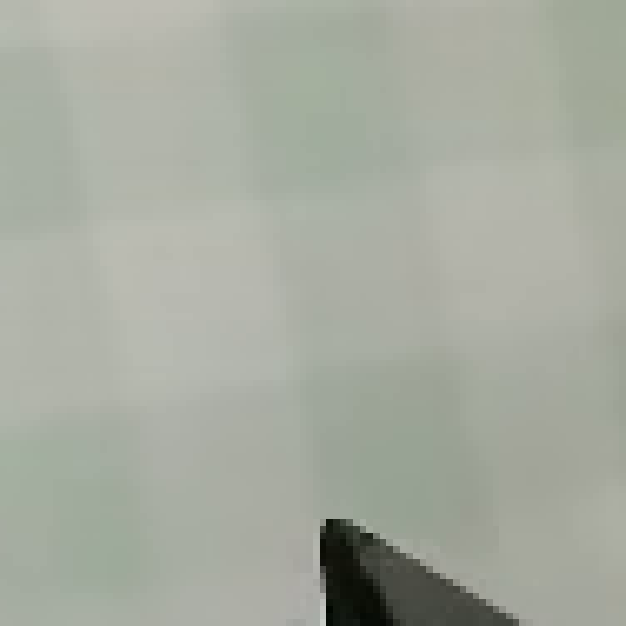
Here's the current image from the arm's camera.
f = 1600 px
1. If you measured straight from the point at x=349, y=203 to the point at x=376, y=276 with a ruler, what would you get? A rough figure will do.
2 centimeters
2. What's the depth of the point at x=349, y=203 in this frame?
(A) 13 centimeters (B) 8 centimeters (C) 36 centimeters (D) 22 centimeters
(C)
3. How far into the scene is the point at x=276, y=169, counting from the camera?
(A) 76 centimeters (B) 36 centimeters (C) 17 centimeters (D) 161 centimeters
(B)
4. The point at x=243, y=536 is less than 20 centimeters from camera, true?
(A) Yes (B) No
(B)
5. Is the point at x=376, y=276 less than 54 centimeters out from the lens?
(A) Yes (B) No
(A)
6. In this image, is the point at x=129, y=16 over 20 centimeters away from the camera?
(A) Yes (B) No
(A)
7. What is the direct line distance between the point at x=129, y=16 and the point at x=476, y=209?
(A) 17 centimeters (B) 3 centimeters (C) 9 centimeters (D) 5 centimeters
(C)
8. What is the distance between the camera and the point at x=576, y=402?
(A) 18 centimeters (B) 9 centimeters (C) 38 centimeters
(C)
